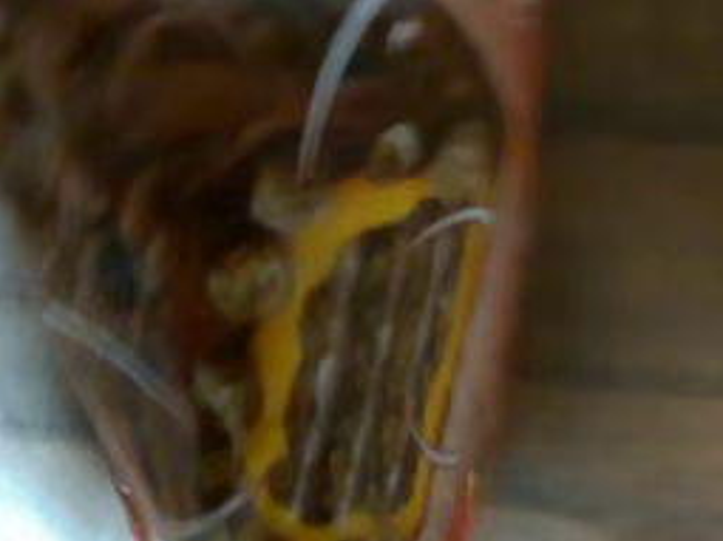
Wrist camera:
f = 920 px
Q: the camera and the candy bar at pixel <256, 242> less than 4 cm apart? Yes or no?
A: No.
Q: Estimate how far from the lens the point at <100, 502> is.
A: 9.5 cm.
Q: For the point at <80, 440> and the point at <316, 145>, how much farther from the camera is the first?
A: 2.2 cm.
Q: Find the distance between the point at <316, 145> and the candy bar at pixel <256, 242>.
A: 0.9 cm.
